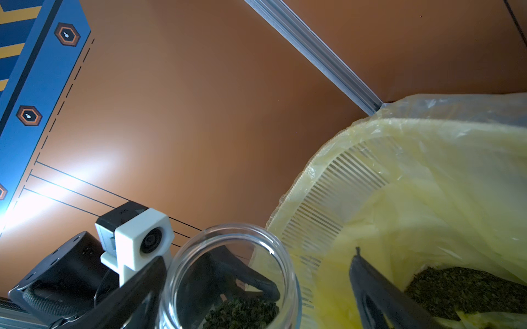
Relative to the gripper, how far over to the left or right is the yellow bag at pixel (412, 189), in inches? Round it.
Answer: Maybe 7 inches to the right.
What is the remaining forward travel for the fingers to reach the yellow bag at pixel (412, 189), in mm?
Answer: The yellow bag at pixel (412, 189): 111 millimetres.
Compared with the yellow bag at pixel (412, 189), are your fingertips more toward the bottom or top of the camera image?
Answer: The fingertips are closer to the bottom edge than the yellow bag at pixel (412, 189).
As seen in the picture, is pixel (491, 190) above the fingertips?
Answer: Yes.
